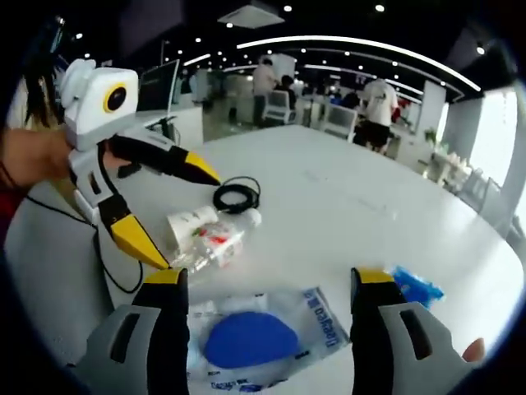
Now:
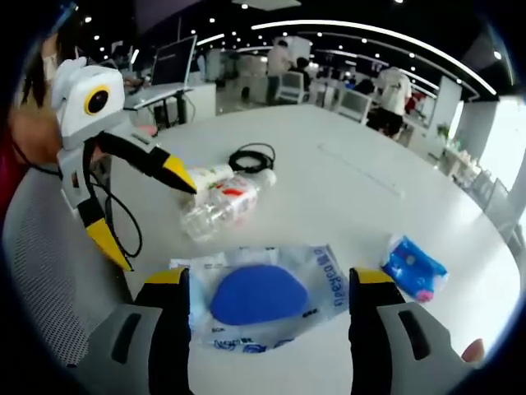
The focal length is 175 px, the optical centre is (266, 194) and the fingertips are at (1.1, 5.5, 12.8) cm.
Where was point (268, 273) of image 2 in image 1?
[258, 319]
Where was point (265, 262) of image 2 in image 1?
[255, 308]
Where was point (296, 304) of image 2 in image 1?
[287, 347]
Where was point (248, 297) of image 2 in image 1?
[240, 343]
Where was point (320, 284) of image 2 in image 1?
[311, 327]
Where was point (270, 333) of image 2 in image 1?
[265, 375]
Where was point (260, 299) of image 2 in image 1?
[252, 345]
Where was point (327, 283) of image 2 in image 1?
[318, 326]
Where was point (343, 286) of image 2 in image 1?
[334, 328]
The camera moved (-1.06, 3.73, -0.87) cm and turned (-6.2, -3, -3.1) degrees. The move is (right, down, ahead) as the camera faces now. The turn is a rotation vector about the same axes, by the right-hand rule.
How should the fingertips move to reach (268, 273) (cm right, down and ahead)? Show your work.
Same point in image 1: (258, 319)
Lens distortion: too large to triangulate
Estimated depth: about 19.5 cm
Right of the camera: about 0.2 cm
Down from the camera: about 9.6 cm
Offset = (right, down, depth) - fingertips = (0.2, 9.6, 19.5) - (1.1, 5.5, 12.8) = (-0.9, 4.1, 6.7) cm
Is that point where the fingertips would close? no
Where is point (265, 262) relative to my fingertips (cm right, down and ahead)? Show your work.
Same point in image 1: (255, 308)
Lens distortion: too large to triangulate
Estimated depth: about 21.1 cm
Right of the camera: about -0.1 cm
Down from the camera: about 8.7 cm
Offset = (right, down, depth) - fingertips = (-0.1, 8.7, 21.1) - (1.1, 5.5, 12.8) = (-1.2, 3.2, 8.3) cm
Is that point where the fingertips would close? no
